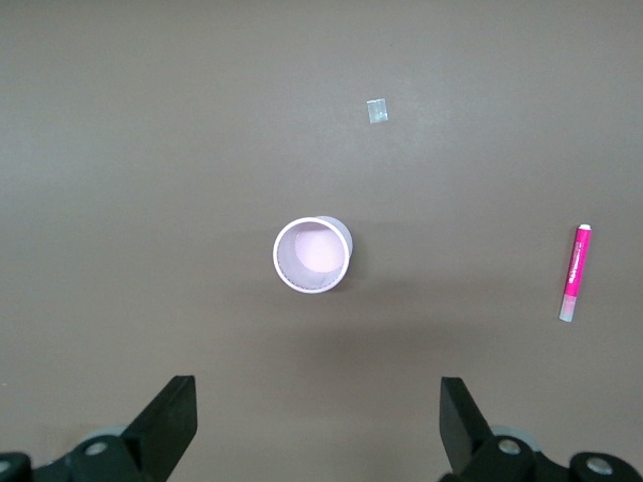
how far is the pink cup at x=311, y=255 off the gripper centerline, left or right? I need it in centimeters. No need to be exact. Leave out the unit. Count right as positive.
-4

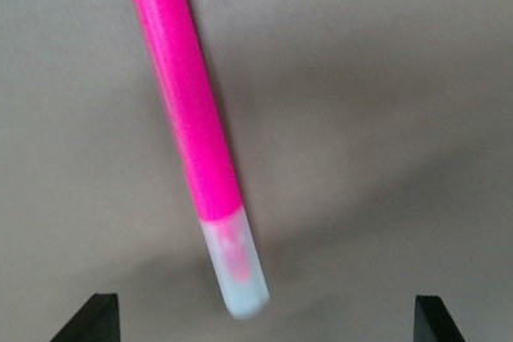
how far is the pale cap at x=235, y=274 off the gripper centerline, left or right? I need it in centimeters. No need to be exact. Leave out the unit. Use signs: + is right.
-1

